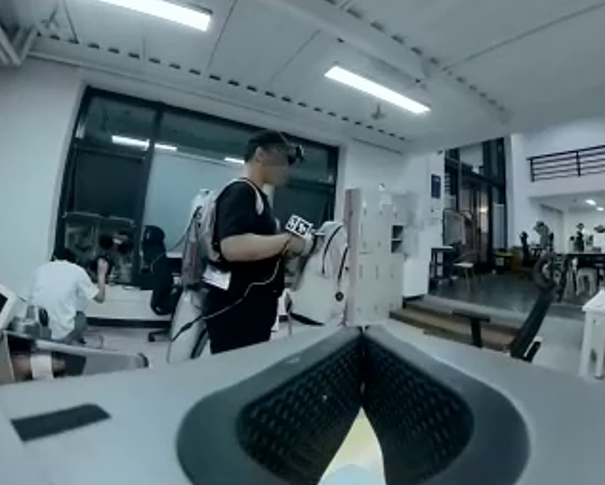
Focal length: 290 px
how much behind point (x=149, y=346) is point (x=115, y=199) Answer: 64 centimeters.
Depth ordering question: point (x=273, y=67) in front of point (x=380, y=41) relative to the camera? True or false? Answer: False.
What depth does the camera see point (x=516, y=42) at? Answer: 169 centimeters.
